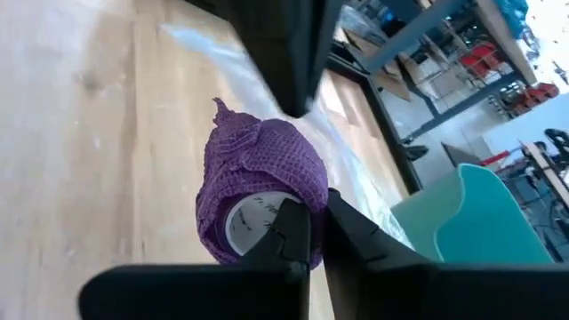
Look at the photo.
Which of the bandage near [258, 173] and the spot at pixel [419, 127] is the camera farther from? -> the spot at pixel [419, 127]
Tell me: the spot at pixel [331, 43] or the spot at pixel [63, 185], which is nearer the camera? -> the spot at pixel [331, 43]
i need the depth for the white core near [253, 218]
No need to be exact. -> 0.10 m
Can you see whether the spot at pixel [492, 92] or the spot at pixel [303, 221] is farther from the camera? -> the spot at pixel [492, 92]
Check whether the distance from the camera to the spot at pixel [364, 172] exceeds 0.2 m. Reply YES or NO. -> YES
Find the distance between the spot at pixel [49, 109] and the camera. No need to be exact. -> 0.18 m
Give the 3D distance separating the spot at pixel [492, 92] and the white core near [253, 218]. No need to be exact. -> 2.43 m
